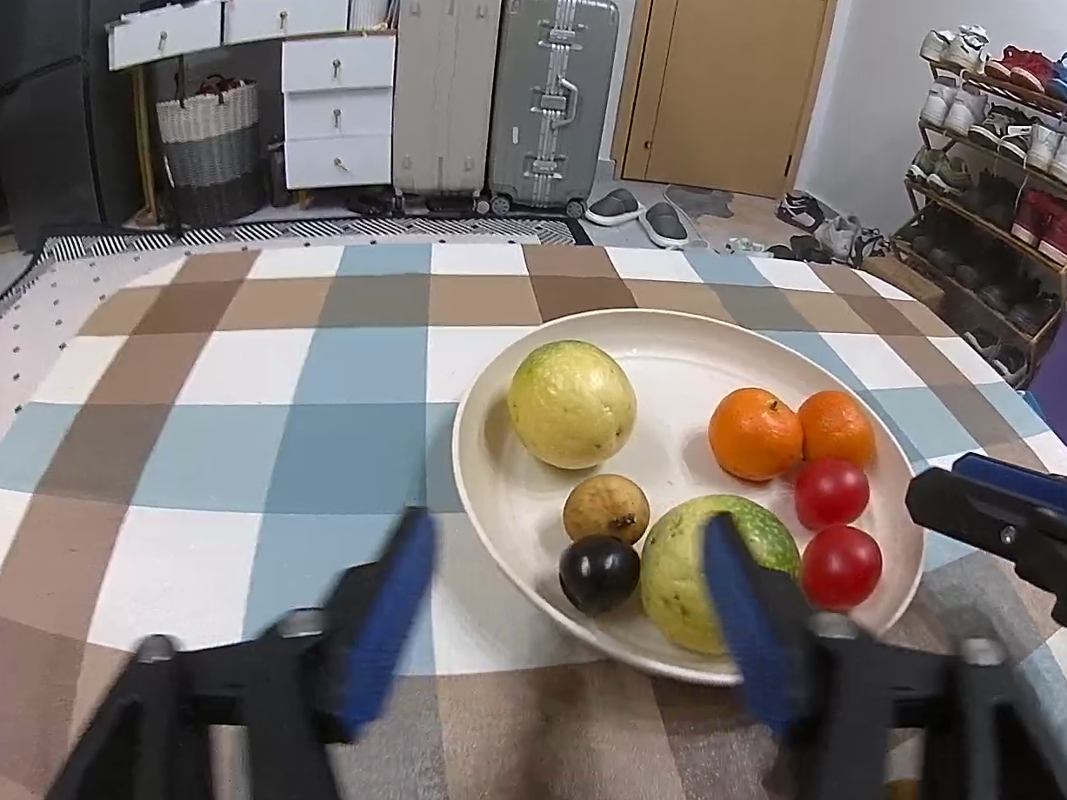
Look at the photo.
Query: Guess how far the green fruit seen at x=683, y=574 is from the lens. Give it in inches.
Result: Maybe 5.7 in.
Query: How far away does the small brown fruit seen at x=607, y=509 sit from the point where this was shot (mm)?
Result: Looks like 183 mm.
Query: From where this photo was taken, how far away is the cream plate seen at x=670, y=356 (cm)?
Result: That's 28.3 cm.
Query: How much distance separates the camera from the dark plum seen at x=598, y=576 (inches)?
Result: About 6.3 in.
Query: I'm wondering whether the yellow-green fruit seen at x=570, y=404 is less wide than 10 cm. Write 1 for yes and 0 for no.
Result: 1
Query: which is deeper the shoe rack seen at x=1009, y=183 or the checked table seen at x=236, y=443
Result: The shoe rack is deeper.
